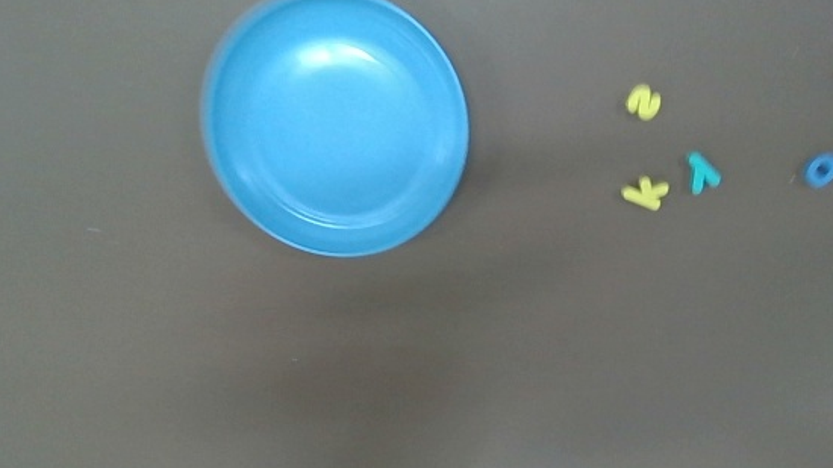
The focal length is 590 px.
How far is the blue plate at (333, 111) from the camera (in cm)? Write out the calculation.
Physical size ~ 19.7 cm
Edges: (202, 121), (467, 121)
Size in pixels = 467 - 202 = 265 px
Distance = focal length * physical size / size in pixels = 590 * 19.7 / 265 = 43.9 cm
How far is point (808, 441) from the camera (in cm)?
58.0
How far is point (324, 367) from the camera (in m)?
0.545
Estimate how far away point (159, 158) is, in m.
0.472
